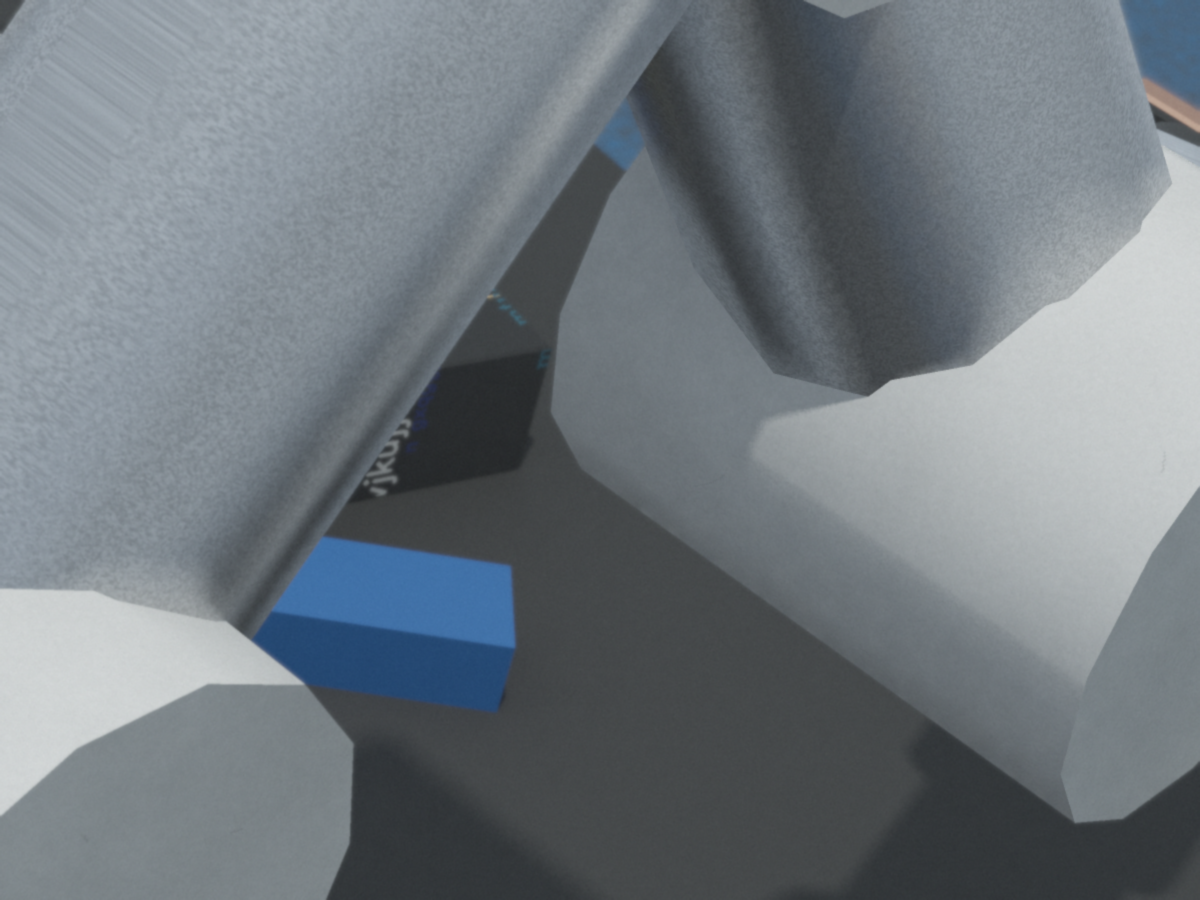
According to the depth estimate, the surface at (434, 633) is 733 millimetres from the camera.
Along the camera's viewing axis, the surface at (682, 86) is 422 millimetres out.
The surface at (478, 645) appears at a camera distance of 735 millimetres.
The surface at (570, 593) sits 789 millimetres from the camera.
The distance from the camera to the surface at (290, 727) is 390 millimetres.
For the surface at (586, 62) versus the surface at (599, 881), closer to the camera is the surface at (586, 62).
